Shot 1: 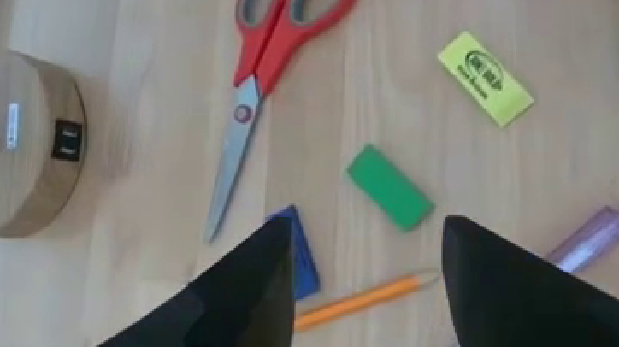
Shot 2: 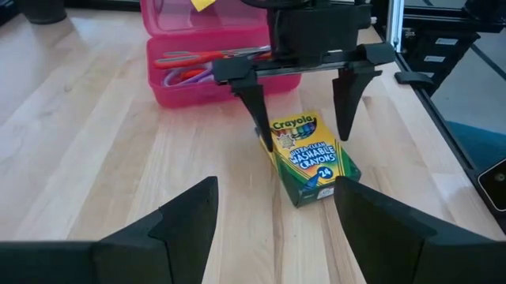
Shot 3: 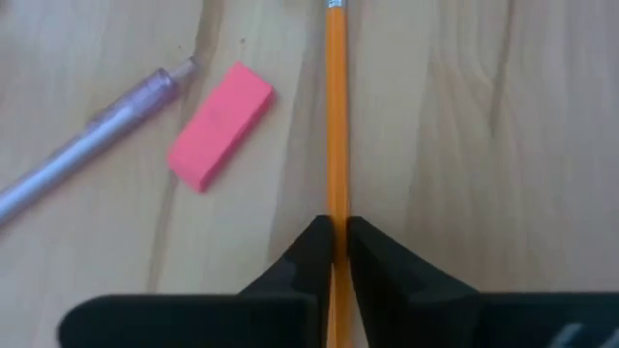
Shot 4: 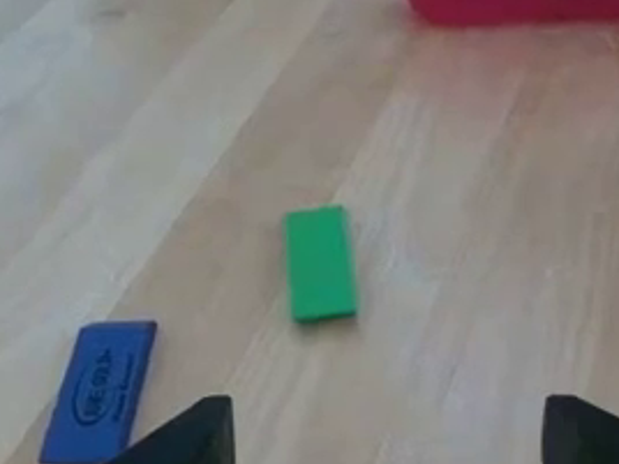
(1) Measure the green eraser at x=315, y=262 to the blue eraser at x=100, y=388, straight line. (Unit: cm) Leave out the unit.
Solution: 7.2
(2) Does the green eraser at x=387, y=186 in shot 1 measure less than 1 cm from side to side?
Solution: no
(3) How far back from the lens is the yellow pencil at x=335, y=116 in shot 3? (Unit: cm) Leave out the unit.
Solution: 10.9
